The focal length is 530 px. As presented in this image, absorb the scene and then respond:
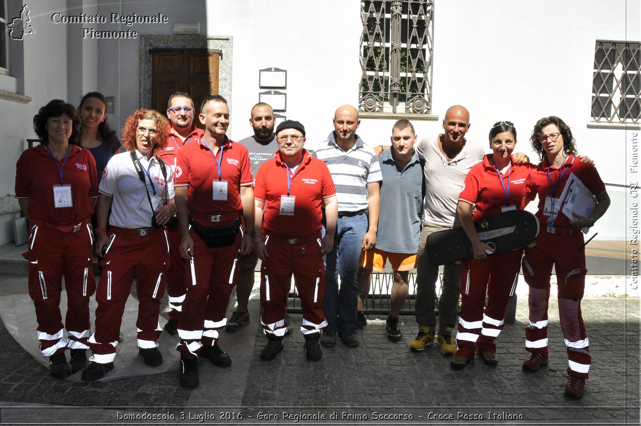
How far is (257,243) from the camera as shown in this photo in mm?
4398

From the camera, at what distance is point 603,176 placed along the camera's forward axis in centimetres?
951

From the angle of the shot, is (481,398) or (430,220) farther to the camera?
(430,220)

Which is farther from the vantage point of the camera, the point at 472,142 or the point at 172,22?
the point at 172,22

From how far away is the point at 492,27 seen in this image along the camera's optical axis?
915 centimetres

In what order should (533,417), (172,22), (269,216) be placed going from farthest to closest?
1. (172,22)
2. (269,216)
3. (533,417)

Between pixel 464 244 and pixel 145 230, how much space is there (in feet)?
8.49

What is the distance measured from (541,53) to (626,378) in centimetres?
659

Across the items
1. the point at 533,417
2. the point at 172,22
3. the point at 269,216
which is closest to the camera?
the point at 533,417

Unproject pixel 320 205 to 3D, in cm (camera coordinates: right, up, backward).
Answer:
(0, 7, -448)

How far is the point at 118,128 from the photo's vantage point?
9.14 meters

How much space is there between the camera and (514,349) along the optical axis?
195 inches

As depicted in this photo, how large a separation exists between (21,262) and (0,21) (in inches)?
140

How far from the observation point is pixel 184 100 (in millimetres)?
4836

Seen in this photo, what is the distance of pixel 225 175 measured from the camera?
4066 millimetres

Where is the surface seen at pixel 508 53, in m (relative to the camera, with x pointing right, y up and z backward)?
(3.30, 2.78, -9.19)

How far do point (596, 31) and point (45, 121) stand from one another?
912cm

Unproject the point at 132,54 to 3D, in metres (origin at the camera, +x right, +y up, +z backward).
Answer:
(-3.26, 2.75, -9.11)

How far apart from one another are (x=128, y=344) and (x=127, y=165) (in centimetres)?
169

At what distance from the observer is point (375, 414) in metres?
3.57

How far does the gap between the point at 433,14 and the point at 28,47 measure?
648 cm

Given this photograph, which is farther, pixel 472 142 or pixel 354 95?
pixel 354 95

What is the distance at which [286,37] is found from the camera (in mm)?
8922
